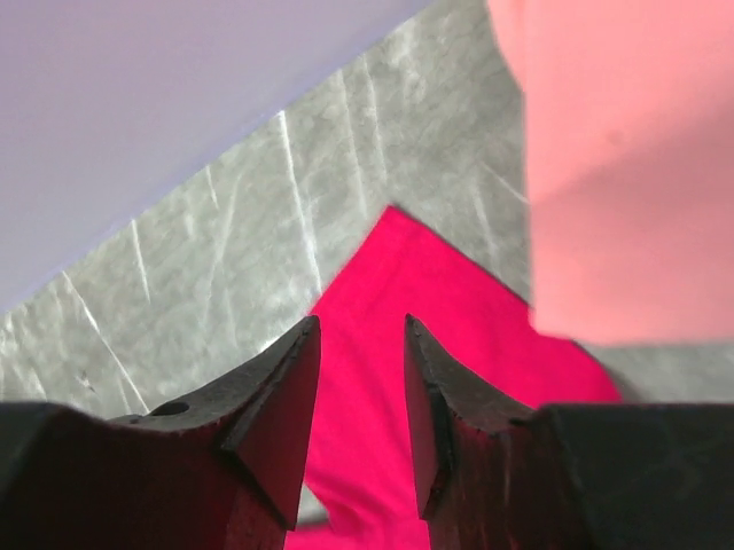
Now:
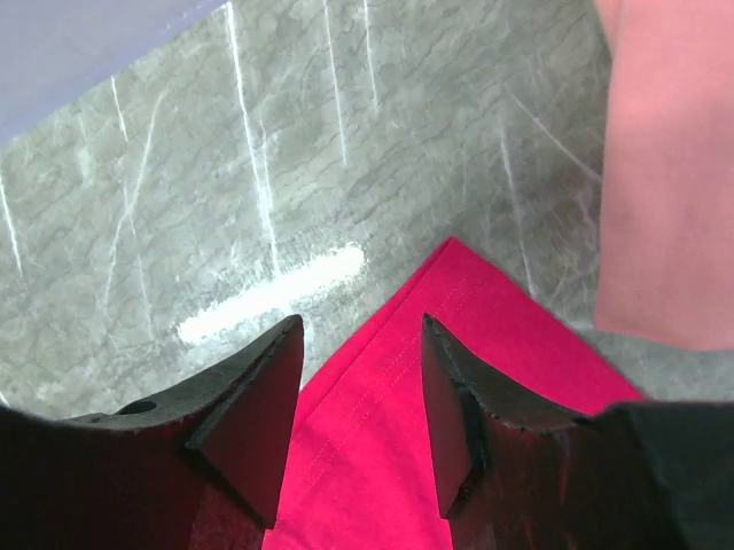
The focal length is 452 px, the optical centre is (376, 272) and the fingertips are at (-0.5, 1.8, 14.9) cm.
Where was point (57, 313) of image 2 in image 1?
[173, 331]
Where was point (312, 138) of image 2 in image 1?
[342, 200]
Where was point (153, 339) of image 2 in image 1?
[237, 349]
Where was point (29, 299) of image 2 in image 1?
[154, 321]
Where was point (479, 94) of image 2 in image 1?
[458, 162]
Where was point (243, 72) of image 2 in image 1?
[293, 157]
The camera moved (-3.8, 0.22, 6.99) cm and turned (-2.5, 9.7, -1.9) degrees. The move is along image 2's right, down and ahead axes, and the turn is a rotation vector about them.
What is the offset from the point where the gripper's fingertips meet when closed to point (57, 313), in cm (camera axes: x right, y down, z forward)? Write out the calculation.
Same point in image 1: (173, 331)
Lens distortion: small, but the point shifts too little to triangulate reliably
Depth by eye ≈ 24.4 cm
Right of the camera ≈ -17.4 cm
Down from the camera ≈ 2.2 cm
Offset = (right, down, depth) - fingertips = (-17.4, 2.2, 24.4) - (-0.5, 1.8, 14.9) = (-16.9, 0.4, 9.5) cm
Is that point where the fingertips would close? no
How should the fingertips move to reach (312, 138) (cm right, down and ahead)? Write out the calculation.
Same point in image 1: (342, 200)
Lens distortion: small
With the camera's turn undone = (342, 200) rotated by (2.5, -9.7, 1.9) degrees = (266, 175)
Parallax in x = 266 - 312 = -46 px
Pixels from centre = 266 - 376 = -110 px
Depth = (focal length × move right - pixels from centre × move ahead) / parallax = (452 × (-3.8) - (-110) × 6.99) / (-46) = (-1717.6 - (-768.9)) / (-46) = -948.7 / (-46) = 20.6 cm
Right of the camera = (x - centre x) × depth / focal length = (312 - 376) × 20.6 / 452 = -2.9 cm
Down from the camera = (y - centre y) × depth / focal length = (138 - 272) × 20.6 / 452 = -6.1 cm
Offset = (right, down, depth) - fingertips = (-2.9, -6.1, 20.6) - (-0.5, 1.8, 14.9) = (-2.4, -7.9, 5.7) cm
Is that point where the fingertips would close? no
